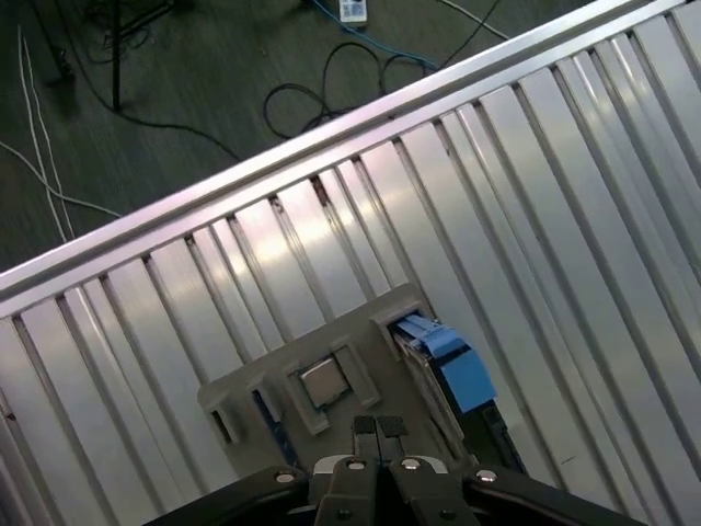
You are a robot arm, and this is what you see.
Q1. i need the depth for the surface at (641, 197)
[millimeters] Roughly is fine.
A1. 390mm

Q2. i need the depth for the surface at (83, 385)
[millimeters] Roughly is fine.
A2. 366mm

Q3. i need the depth for the surface at (278, 446)
[millimeters] Roughly is fine.
A3. 341mm

Q4. i need the depth for the surface at (227, 82)
[millimeters] Roughly is fine.
A4. 1225mm

Q5. i need the depth for the surface at (670, 186)
[millimeters] Roughly is fine.
A5. 391mm

